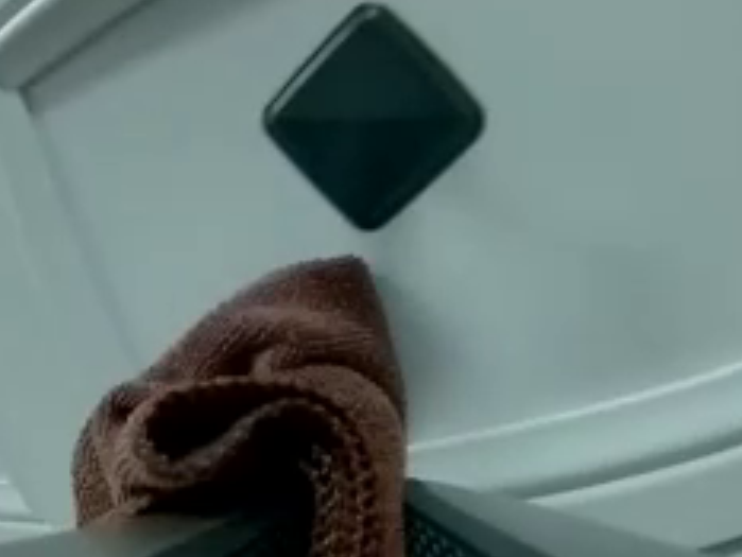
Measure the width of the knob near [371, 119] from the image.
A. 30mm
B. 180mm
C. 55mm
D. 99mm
A

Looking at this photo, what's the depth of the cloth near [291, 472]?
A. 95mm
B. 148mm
A

